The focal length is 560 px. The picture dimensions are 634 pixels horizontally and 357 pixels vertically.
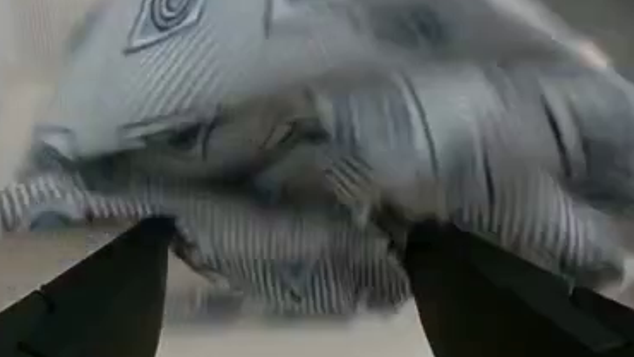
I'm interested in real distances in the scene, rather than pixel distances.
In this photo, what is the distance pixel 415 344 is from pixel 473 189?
154 millimetres

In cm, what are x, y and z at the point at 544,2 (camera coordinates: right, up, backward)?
(121.7, 95.5, -314.6)

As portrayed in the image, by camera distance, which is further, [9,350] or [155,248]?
[155,248]

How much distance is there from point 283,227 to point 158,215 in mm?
24

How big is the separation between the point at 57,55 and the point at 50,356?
0.447 m

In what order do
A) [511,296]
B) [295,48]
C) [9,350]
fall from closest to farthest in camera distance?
[9,350] < [511,296] < [295,48]

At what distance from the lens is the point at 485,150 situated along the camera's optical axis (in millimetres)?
96

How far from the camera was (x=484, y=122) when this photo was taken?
0.315ft

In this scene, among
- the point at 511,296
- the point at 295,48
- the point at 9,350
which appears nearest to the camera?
the point at 9,350

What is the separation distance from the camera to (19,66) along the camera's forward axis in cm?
43.6

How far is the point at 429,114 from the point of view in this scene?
3.76 inches

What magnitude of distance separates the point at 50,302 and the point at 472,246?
64 millimetres

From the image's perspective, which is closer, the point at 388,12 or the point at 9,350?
the point at 9,350

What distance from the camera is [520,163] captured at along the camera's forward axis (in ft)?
0.322

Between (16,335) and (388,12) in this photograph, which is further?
(388,12)

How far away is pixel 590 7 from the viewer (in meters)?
3.259

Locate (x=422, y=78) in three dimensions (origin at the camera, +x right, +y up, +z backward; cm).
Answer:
(1.8, 1.7, -9.7)

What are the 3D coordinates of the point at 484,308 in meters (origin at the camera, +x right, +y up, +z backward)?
(0.023, -0.018, -0.084)

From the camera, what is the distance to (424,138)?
0.095 meters

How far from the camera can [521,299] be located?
2.97 inches

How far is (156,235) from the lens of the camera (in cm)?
9.6

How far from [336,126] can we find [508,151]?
0.029 meters
